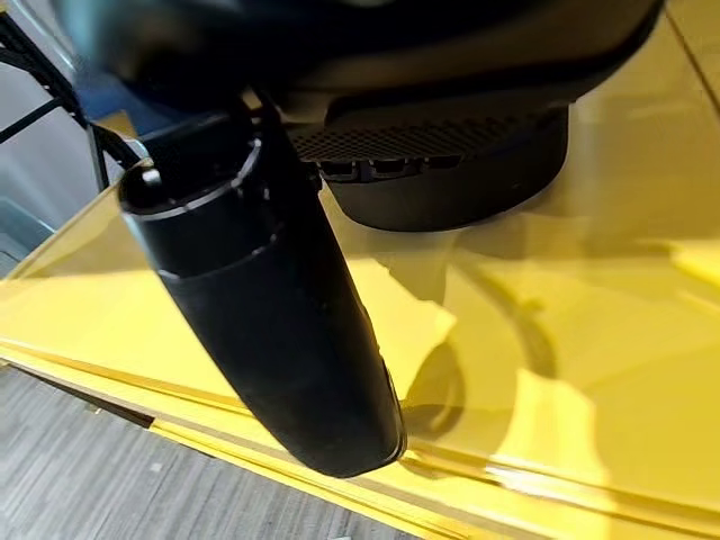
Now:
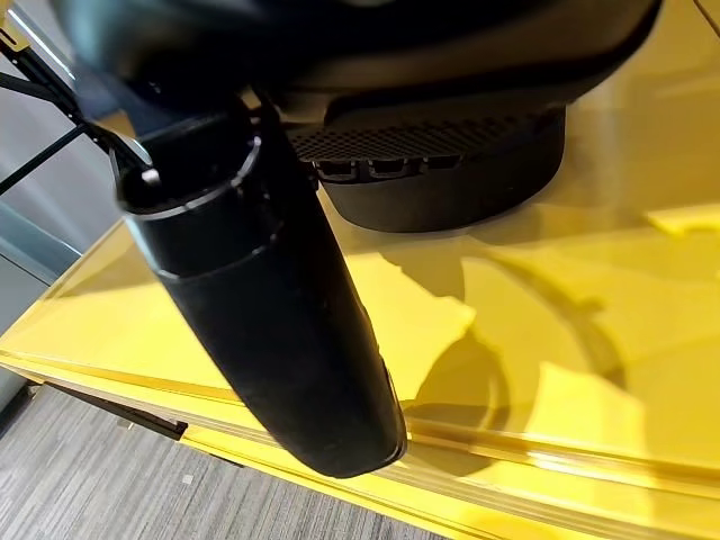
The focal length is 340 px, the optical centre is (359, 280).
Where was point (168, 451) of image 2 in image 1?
[136, 438]
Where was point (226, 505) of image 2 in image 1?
[194, 495]
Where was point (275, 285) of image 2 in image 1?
on the gripper
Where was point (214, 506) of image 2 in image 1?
[182, 496]
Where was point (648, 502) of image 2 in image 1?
[601, 525]
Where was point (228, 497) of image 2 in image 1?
[197, 487]
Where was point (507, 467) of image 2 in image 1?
[470, 483]
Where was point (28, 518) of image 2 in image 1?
out of view
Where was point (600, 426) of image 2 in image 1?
[561, 448]
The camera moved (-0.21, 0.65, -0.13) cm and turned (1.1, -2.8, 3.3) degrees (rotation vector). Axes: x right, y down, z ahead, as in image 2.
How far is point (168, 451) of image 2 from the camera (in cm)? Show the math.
Same point in image 1: (136, 438)
Lens distortion: small
Corrected for the turn = (136, 438) rotated by (-1.1, 2.8, -3.3) degrees = (166, 453)
Parallax in x = 166 - 168 = -2 px, too small to triangulate
Depth by eye ≈ 106.0 cm
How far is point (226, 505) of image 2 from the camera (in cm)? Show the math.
Same point in image 1: (194, 495)
Lens distortion: small
Corrected for the turn = (194, 495) rotated by (-1.1, 2.8, -3.3) degrees = (225, 508)
Parallax in y = 508 - 505 = 3 px, too small to triangulate
Depth by eye ≈ 84.7 cm
